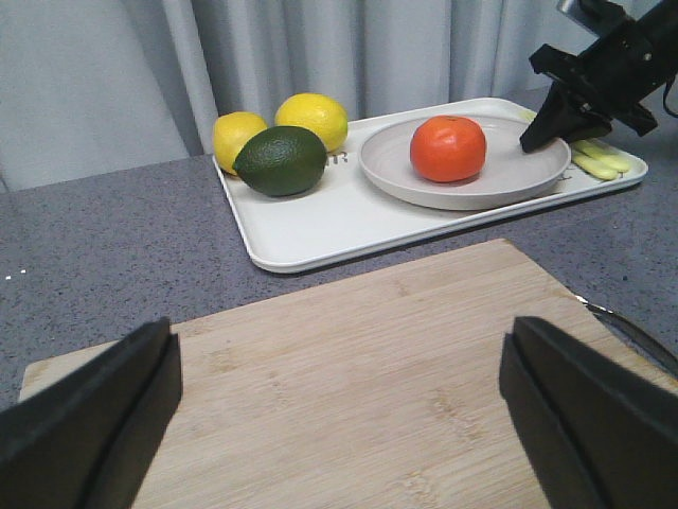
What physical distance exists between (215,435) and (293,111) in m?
0.369

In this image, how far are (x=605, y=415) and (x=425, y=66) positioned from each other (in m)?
0.650

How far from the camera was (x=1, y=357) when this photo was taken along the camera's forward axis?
33.8cm

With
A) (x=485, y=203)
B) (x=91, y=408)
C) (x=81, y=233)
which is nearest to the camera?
(x=91, y=408)

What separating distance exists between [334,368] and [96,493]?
0.726 feet

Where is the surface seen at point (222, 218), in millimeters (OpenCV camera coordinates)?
(-107, -11, 476)

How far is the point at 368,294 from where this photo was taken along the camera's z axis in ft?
1.133

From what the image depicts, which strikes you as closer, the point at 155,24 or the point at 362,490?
the point at 362,490

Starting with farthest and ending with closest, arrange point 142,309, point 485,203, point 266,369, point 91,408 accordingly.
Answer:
point 485,203 → point 142,309 → point 266,369 → point 91,408

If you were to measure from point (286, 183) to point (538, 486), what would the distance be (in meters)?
0.318

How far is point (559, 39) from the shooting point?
0.757 meters

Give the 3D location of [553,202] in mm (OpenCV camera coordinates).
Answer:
(183, -25, 449)

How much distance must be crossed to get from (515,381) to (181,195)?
46.7cm

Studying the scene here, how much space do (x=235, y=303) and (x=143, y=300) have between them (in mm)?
70

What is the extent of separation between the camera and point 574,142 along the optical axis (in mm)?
538

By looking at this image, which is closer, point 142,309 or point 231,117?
point 142,309

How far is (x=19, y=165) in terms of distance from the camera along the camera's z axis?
1.809ft

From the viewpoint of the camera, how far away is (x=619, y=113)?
481 millimetres

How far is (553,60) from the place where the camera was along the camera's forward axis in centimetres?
44.7

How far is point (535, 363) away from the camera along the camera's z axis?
9.6 centimetres

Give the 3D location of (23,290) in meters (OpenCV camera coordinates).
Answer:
(-0.242, 0.045, 0.402)

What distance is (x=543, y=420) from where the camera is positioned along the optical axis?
0.092m
